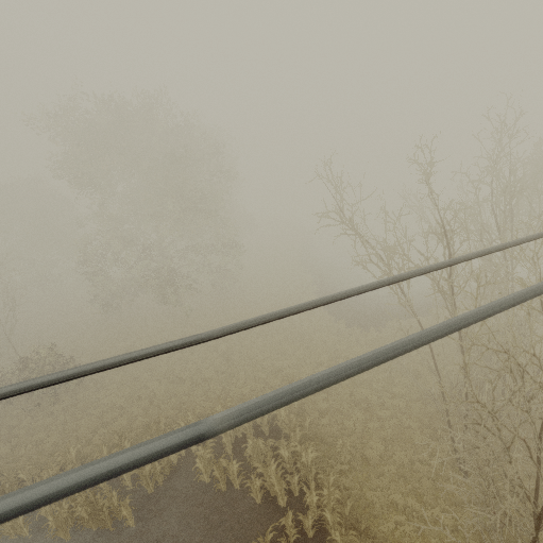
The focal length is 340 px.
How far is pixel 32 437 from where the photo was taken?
1812cm

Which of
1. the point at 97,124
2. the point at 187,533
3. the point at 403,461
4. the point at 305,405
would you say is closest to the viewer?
the point at 187,533

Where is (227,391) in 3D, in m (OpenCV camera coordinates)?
(-2.41, 6.82, 19.12)

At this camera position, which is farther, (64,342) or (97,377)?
(64,342)

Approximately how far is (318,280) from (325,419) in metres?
20.6

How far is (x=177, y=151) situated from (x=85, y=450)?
22.0 m

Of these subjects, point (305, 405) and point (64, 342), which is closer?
point (305, 405)

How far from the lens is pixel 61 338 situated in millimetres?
30281

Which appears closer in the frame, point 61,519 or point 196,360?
point 61,519

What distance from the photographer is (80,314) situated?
34.7m

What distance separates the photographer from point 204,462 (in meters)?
13.8

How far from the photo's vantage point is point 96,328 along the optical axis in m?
30.4

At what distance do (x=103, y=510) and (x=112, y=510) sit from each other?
392mm

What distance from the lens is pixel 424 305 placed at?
84.7 ft

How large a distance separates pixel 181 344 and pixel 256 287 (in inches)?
1304

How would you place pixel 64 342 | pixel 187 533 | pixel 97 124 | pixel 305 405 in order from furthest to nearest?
pixel 64 342 > pixel 97 124 > pixel 305 405 > pixel 187 533

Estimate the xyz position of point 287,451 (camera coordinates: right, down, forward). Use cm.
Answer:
(67, 725, 1344)

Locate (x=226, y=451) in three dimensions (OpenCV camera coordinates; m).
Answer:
(-1.95, 8.02, 15.00)

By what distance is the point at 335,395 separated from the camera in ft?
57.8

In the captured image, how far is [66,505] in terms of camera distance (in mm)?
12975
